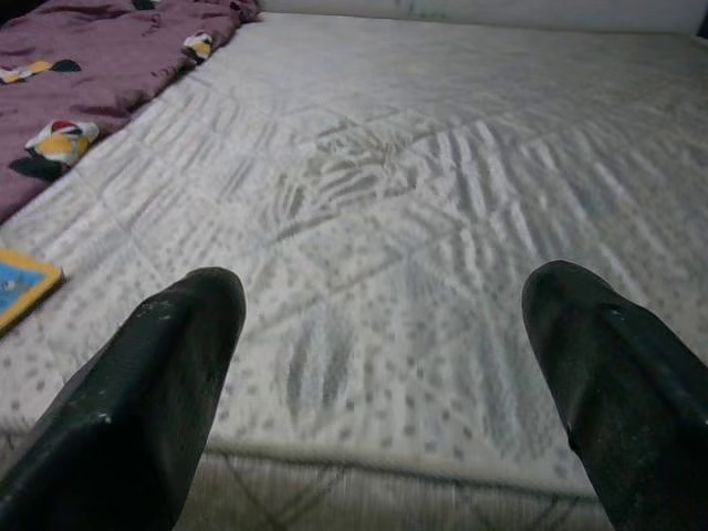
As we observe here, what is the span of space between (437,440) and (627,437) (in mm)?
249

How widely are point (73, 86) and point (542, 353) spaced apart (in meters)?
0.85

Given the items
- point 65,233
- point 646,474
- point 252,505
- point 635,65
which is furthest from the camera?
point 635,65

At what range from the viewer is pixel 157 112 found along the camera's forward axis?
2.331 ft

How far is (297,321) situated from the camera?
0.38 meters

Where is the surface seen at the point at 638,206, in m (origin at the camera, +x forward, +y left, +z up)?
(0.542, -0.343, 0.075)

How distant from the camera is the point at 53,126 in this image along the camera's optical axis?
595 mm

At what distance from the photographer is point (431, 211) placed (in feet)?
1.68

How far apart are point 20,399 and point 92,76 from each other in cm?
64.8

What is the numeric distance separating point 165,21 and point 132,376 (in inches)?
46.25

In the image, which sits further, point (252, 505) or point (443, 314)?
point (443, 314)

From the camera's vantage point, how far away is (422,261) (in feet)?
1.45

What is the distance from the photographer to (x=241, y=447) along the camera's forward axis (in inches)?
11.50

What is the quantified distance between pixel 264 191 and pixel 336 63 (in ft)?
1.71

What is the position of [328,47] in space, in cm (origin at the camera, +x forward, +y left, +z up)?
(102.1, 6.5, 50.5)

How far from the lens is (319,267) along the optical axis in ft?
1.41

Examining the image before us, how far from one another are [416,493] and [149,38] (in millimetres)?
1018

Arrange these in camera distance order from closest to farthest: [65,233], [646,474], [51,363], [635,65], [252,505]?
1. [646,474]
2. [252,505]
3. [51,363]
4. [65,233]
5. [635,65]

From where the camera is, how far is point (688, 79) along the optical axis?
3.124 ft

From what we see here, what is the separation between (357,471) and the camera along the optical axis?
284mm

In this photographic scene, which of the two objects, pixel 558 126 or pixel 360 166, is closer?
pixel 360 166

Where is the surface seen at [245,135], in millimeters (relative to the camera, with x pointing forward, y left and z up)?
(653, 163, 193)
